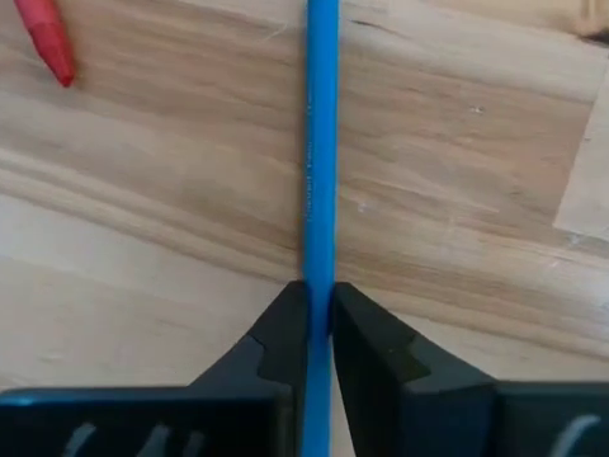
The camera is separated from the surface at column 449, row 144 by 0.109 metres.
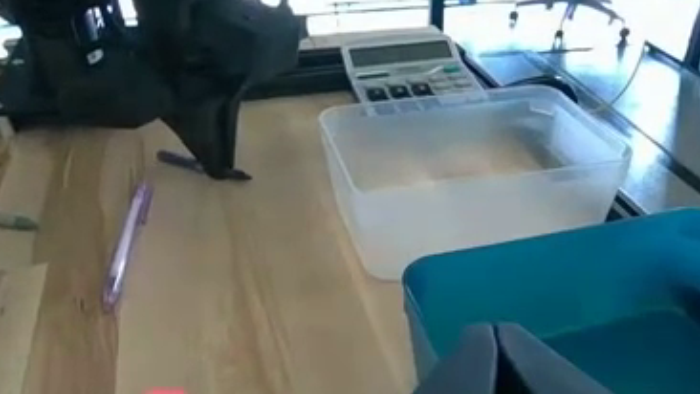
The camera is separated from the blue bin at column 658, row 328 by 0.327 metres.
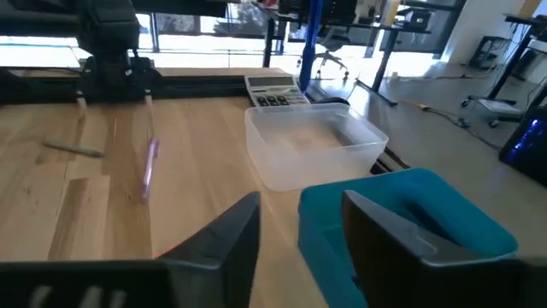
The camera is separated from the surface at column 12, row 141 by 0.373 metres.
